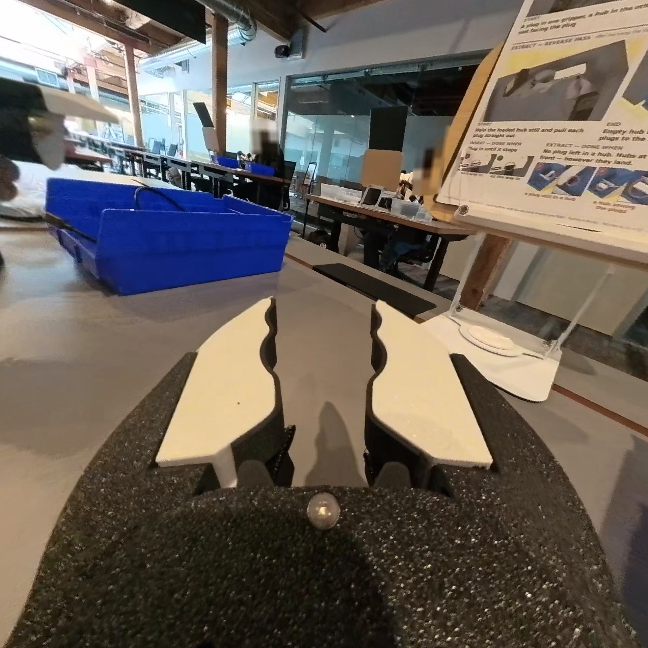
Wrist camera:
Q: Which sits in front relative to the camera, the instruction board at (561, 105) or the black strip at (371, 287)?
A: instruction board
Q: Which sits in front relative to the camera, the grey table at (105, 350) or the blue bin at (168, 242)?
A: grey table
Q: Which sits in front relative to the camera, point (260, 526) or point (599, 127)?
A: point (260, 526)
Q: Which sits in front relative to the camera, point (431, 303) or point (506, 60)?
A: point (506, 60)
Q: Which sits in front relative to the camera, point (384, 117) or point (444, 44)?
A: point (384, 117)
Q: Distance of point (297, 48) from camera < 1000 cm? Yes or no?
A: Yes
